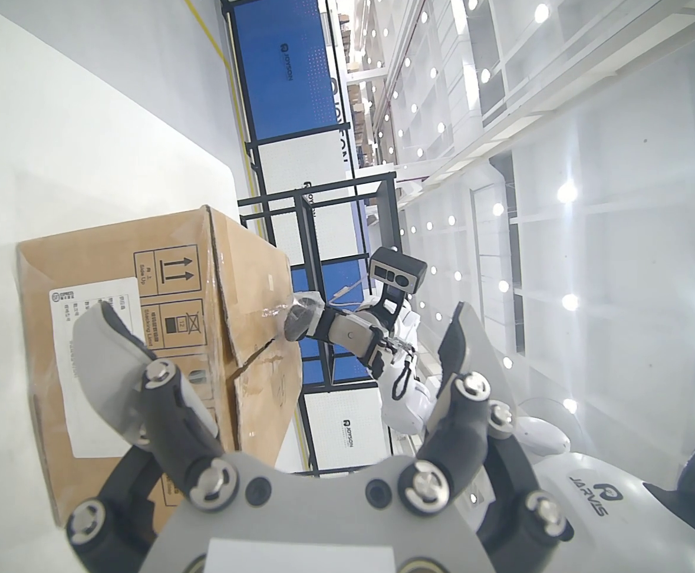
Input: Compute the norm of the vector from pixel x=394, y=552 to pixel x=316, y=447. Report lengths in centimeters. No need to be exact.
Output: about 361 centimeters
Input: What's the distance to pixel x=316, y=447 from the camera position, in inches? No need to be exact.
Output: about 124 inches
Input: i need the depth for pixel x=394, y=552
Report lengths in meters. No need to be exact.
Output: about 0.05 meters
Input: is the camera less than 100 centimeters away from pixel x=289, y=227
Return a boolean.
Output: false
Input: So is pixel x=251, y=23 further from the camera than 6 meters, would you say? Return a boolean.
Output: false
